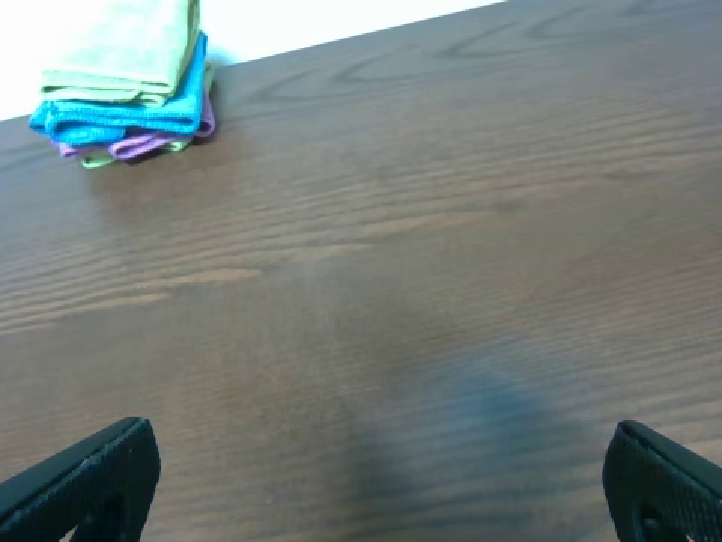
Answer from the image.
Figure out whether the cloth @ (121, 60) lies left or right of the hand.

Left.

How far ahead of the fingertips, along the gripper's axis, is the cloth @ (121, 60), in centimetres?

34.5 centimetres.

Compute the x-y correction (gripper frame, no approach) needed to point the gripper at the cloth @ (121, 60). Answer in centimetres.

Left: 20.2 centimetres / up: 5.3 centimetres.

